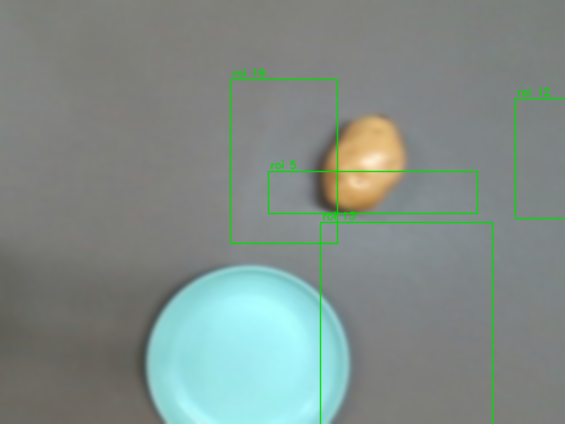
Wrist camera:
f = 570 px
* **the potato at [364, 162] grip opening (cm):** 6.9
